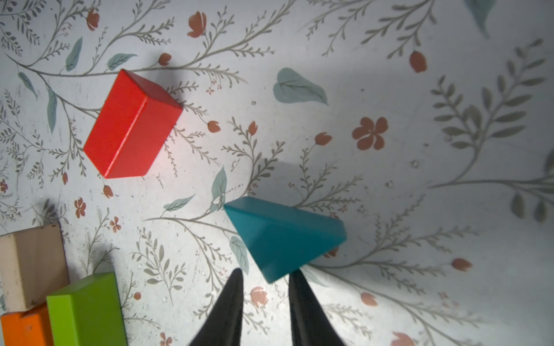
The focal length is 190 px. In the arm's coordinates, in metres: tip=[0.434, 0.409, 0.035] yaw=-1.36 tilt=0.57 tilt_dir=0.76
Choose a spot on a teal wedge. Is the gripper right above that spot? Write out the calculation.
Teal wedge: at (284, 239)
Spot straight below the gripper: (269, 280)
Gap right in the picture ≈ 0.010 m
Gap up in the picture ≈ 0.022 m
Picture right, in the arm's axes = (cos(yaw), sin(yaw)) = (cos(-1.36), sin(-1.36)) = (0.209, -0.978)
Picture up, in the arm's axes = (-sin(yaw), cos(yaw)) = (0.978, 0.209)
Move = gap right * picture right + gap up * picture up = 0.010 * (0.209, -0.978) + 0.022 * (0.978, 0.209) = (0.024, -0.005) m
Goal = tip + move = (0.434, 0.409) + (0.024, -0.005) = (0.458, 0.404) m
Distance to move = sqrt(0.024^2 + (-0.005)^2) = 0.025 m
Lined up (within 0.02 m)? 0.025 >= 0.02, so no
